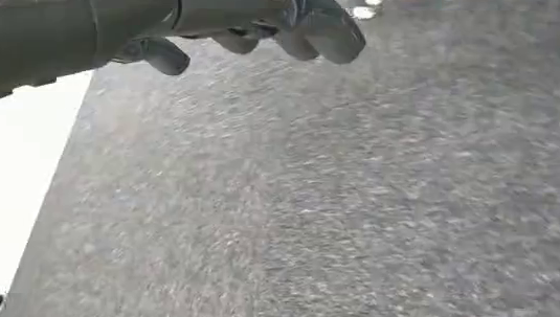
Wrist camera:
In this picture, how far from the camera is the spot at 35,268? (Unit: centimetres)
132.8 centimetres
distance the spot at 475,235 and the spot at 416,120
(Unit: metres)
0.219 metres
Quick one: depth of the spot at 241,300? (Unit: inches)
31.6 inches
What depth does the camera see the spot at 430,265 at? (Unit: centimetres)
59.6 centimetres
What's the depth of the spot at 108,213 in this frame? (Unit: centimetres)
123.3 centimetres
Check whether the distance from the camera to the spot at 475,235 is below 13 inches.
no
